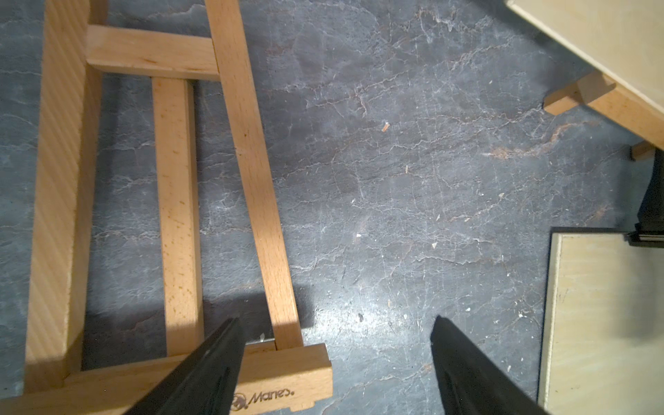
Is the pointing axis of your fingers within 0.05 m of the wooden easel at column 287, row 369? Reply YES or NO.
NO
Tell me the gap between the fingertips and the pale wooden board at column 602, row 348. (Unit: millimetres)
Roughly 382 mm.
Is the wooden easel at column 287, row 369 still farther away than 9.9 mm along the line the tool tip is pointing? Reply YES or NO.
YES
